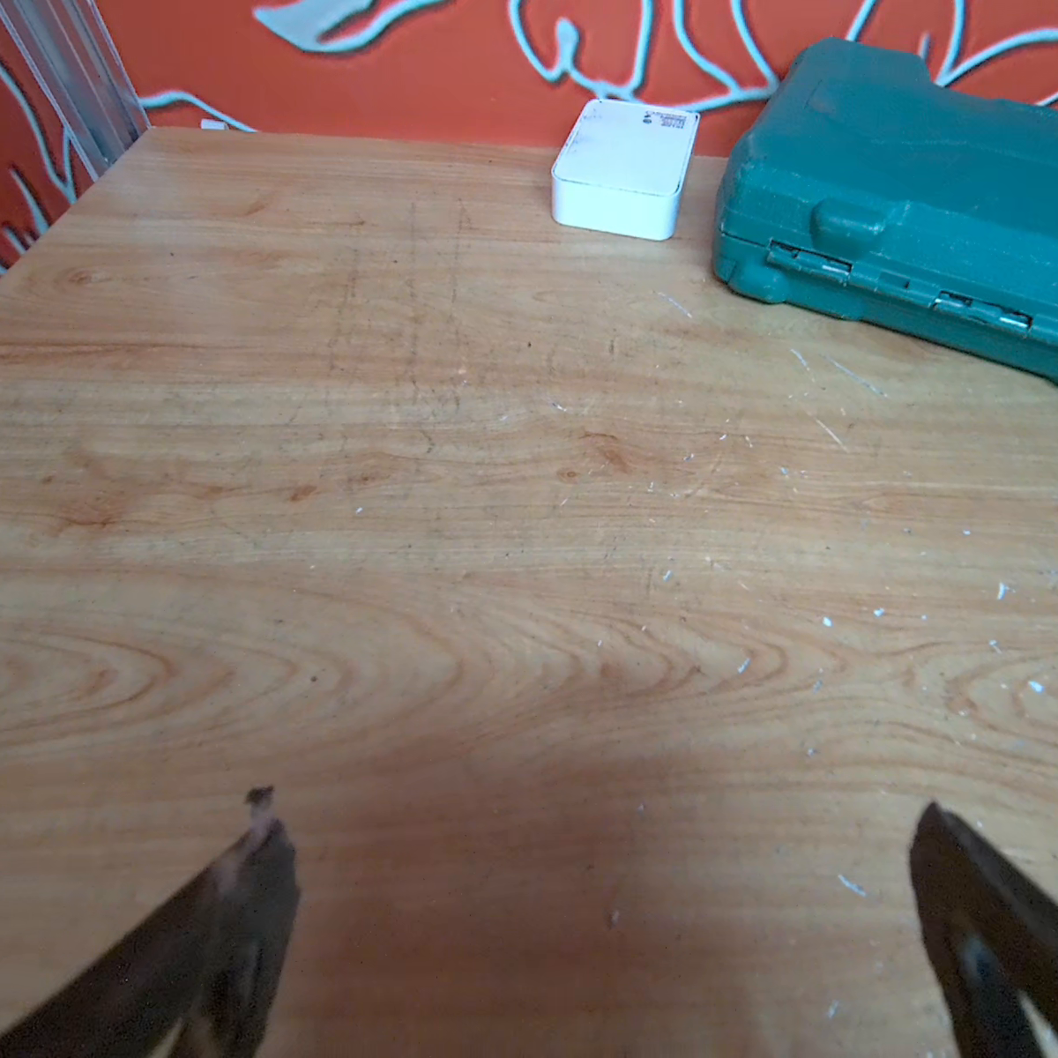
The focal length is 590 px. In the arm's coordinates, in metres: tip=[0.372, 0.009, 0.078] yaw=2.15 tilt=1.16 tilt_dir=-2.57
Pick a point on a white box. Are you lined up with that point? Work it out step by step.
White box: at (622, 175)
Going straight down, the gripper lands at: (577, 909)
Error right in the picture ≈ 0.021 m
Error up in the picture ≈ 0.306 m
Picture right, in the arm's axes = (cos(yaw), sin(yaw)) = (cos(2.15), sin(2.15)) = (-0.547, 0.837)
Picture up, in the arm's axes = (-sin(yaw), cos(yaw)) = (-0.837, -0.547)
Move = error right × picture right + error up × picture up = 0.021 × (-0.547, 0.837) + 0.306 × (-0.837, -0.547) = (-0.268, -0.150) m
Target = tip + move = (0.372, 0.009) + (-0.268, -0.150) = (0.104, -0.141) m
Length of the move = √((-0.268)² + (-0.150)²) = 0.307 m
Lined up (within 0.02 m)? 0.307 ≥ 0.02, so no
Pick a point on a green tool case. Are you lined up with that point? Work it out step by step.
Green tool case: at (1011, 248)
Going straight down, the gripper lands at: (577, 909)
Error right in the picture ≈ 0.168 m
Error up in the picture ≈ 0.202 m
Picture right, in the arm's axes = (cos(yaw), sin(yaw)) = (cos(2.15), sin(2.15)) = (-0.547, 0.837)
Picture up, in the arm's axes = (-sin(yaw), cos(yaw)) = (-0.837, -0.547)
Move = error right × picture right + error up × picture up = 0.168 × (-0.547, 0.837) + 0.202 × (-0.837, -0.547) = (-0.261, 0.030) m
Target = tip + move = (0.372, 0.009) + (-0.261, 0.030) = (0.111, 0.039) m
Length of the move = √((-0.261)² + 0.030²) = 0.263 m
Lined up (within 0.02 m)? 0.263 ≥ 0.02, so no
